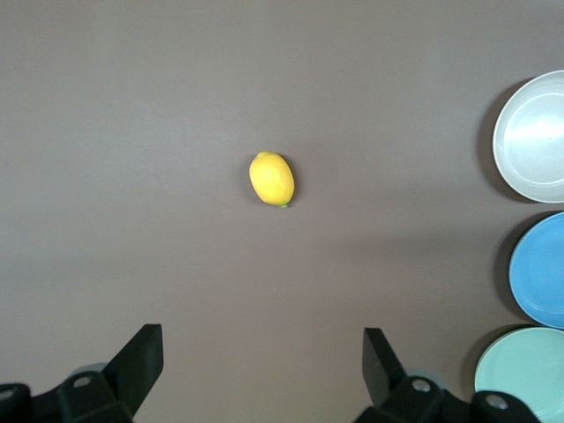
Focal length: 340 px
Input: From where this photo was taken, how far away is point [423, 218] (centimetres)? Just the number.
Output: 56.5
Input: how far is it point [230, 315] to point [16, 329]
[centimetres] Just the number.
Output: 40.1
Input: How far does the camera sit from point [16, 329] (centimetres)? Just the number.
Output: 62.4
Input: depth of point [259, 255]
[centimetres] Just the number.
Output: 58.5
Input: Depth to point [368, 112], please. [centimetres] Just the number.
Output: 54.4
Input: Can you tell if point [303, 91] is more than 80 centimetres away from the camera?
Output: no
